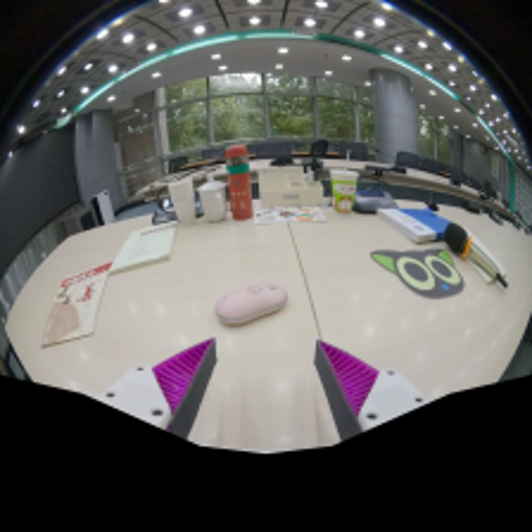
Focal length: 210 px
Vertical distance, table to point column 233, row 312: 2.1 cm
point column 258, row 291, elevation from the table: 2.8 cm
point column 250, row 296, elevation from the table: 2.8 cm
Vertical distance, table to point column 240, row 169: 15.1 cm
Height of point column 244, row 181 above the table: 11.4 cm
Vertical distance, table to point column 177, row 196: 10.1 cm
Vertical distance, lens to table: 22.2 cm
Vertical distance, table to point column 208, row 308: 0.0 cm
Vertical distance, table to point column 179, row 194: 10.6 cm
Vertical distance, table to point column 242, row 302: 2.7 cm
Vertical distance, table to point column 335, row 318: 0.0 cm
